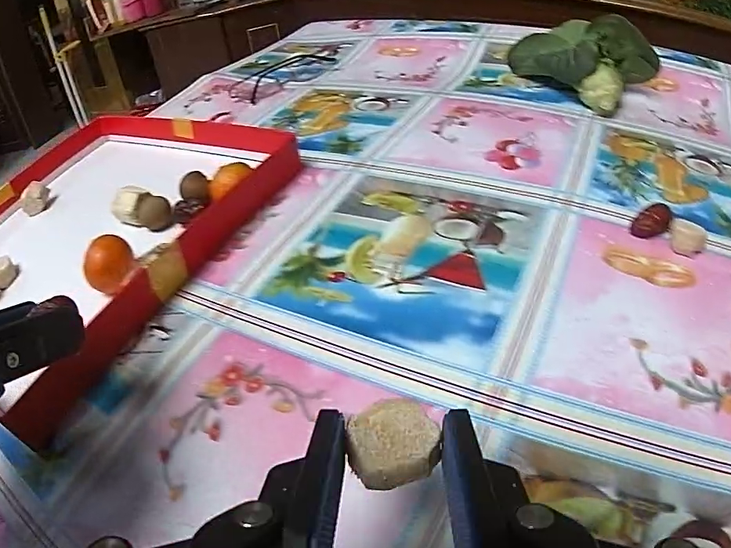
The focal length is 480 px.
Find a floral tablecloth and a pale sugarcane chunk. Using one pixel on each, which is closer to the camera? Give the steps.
Floral tablecloth: pixel (631, 337), depth ≈ 19.9 cm
Pale sugarcane chunk: pixel (393, 443), depth ≈ 11.2 cm
Depths: 11.2 < 19.9
Closer: pale sugarcane chunk
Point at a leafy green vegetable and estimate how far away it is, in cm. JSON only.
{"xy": [588, 59], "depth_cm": 34.9}
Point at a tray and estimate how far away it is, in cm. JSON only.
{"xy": [208, 235], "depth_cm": 26.1}
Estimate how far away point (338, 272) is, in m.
0.249
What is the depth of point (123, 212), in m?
0.281
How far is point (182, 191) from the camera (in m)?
0.291
